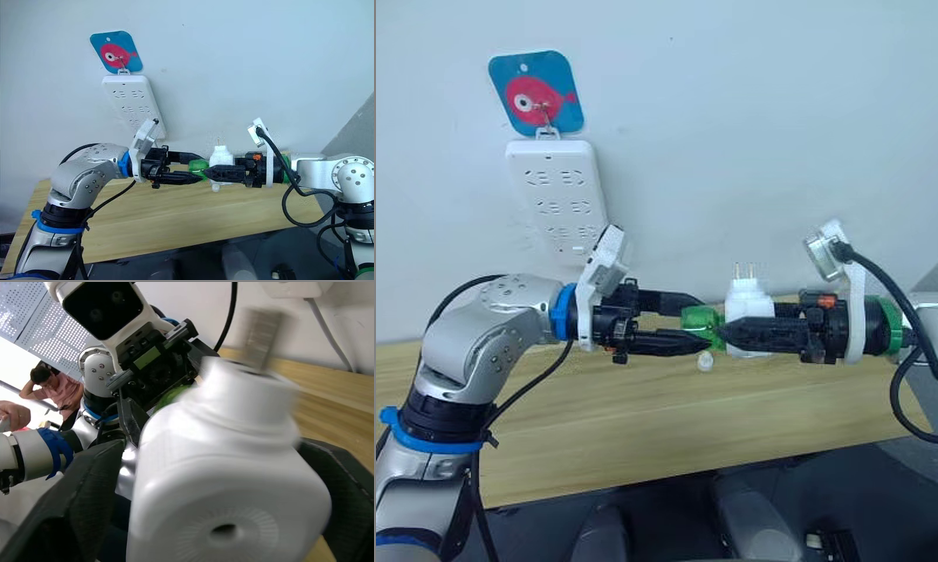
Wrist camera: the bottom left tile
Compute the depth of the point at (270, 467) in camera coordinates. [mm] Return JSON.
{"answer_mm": 60}

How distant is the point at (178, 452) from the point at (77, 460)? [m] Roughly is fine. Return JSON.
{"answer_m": 0.04}

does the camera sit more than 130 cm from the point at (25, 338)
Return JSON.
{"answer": false}

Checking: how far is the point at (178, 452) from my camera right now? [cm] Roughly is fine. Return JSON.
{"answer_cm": 6}

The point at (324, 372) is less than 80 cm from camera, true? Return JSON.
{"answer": true}

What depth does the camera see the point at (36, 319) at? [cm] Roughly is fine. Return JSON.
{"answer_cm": 96}

